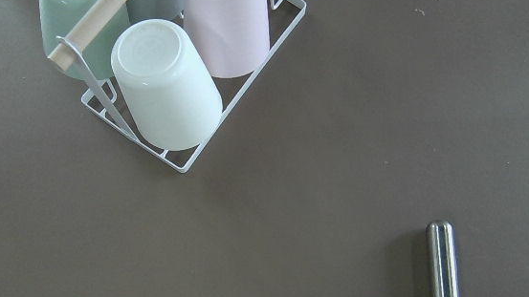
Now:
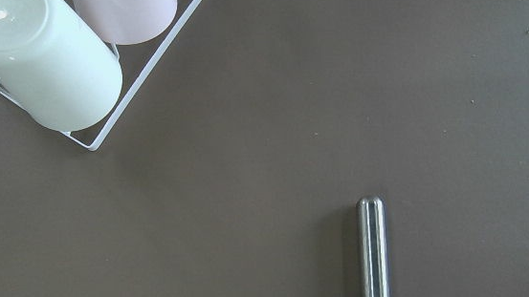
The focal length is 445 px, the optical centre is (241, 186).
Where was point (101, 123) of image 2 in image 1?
[195, 147]
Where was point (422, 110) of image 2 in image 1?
[486, 143]
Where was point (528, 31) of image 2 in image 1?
out of view
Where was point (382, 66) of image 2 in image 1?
[446, 102]
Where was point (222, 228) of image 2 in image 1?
[298, 246]
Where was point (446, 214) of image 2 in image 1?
[512, 240]
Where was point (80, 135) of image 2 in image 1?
[174, 156]
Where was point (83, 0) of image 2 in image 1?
[198, 39]
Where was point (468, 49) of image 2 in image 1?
[527, 88]
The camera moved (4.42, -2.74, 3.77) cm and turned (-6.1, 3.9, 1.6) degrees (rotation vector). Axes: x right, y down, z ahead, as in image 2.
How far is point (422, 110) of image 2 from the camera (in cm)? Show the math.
Match in image 1: (486, 143)
Lens distortion: small
Without the rotation = (486, 143) rotated by (6.1, -3.9, -1.6) degrees = (450, 90)
Parallax in x = 450 − 422 = 28 px
Pixels from centre = 450 − 241 = 209 px
Depth = (focal length × move right − pixels from centre × move ahead) / parallax = (445 × 4.42 − 209 × 3.77) / 28 = (1966.9 − 787.93) / 28 = 1178.97 / 28 = 42.1 cm
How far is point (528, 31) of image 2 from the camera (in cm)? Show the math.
Match in image 1: out of view, so can't triangulate
Estimated depth ≈ 44.1 cm
